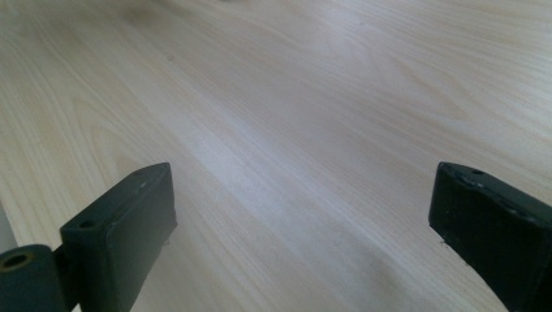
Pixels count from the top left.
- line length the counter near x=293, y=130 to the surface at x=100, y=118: 15 cm
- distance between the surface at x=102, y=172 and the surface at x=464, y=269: 21 cm
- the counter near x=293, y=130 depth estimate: 18 cm
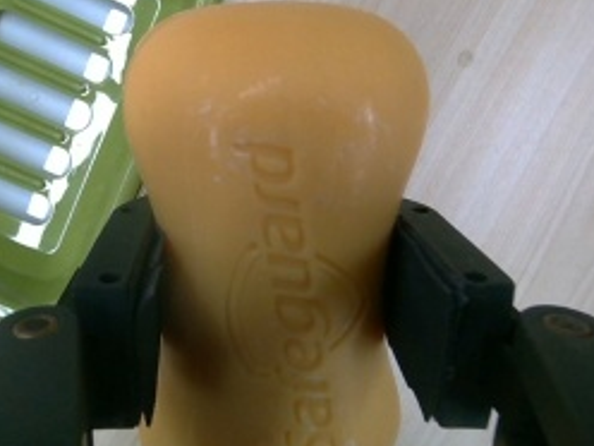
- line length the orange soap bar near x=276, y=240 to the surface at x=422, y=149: 14 cm
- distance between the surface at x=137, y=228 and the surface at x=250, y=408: 3 cm
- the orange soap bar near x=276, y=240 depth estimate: 8 cm
